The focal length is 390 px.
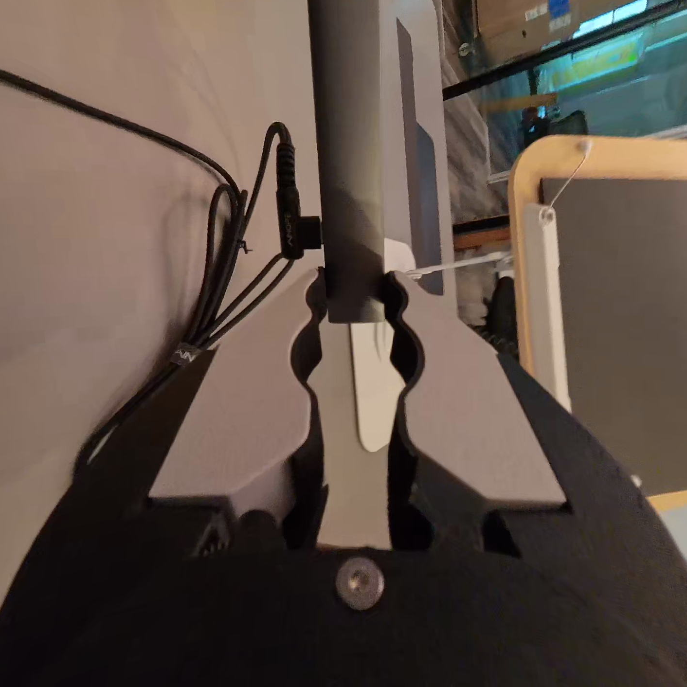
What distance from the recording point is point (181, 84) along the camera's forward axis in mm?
233

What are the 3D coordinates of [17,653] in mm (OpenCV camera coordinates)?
(-39, 36, 51)

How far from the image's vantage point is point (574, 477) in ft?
0.221

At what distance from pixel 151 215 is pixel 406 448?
0.208m

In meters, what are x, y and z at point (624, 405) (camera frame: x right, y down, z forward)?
(0.248, 0.053, 0.342)

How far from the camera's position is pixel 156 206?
0.220 metres

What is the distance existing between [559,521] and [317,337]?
0.067m

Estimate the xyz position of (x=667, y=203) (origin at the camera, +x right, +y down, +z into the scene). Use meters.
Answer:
(0.299, -0.130, 0.342)

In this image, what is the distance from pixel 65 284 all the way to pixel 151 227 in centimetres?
5.4

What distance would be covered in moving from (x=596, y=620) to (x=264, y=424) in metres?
0.057

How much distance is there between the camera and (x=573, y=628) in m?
0.048

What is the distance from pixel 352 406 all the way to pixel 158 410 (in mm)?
308

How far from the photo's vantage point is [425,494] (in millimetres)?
73

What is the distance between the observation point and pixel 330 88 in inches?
4.45

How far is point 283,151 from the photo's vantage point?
136 millimetres

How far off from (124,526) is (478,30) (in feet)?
13.644

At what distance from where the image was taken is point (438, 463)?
0.230 ft

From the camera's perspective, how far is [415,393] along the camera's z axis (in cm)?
8.3
